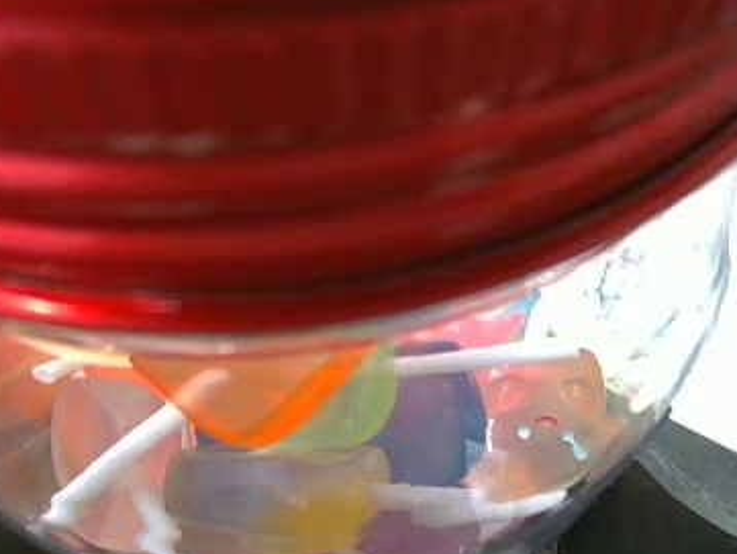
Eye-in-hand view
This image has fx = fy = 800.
The estimated depth of the red lid at (297, 29) from the camera is 0.042 metres.
Of the two, the surface at (729, 352) and the surface at (168, 193), the farther is the surface at (729, 352).
In this photo, of the surface at (168, 195) and the surface at (729, 373), the more distant one is the surface at (729, 373).
The actual distance between the red lid at (297, 29) and the surface at (168, 195) is close to 0.012 metres.
The estimated depth of the surface at (544, 137) from the camera is 0.048 metres.
In this image, the depth of the surface at (66, 113) is roughly 0.044 metres.
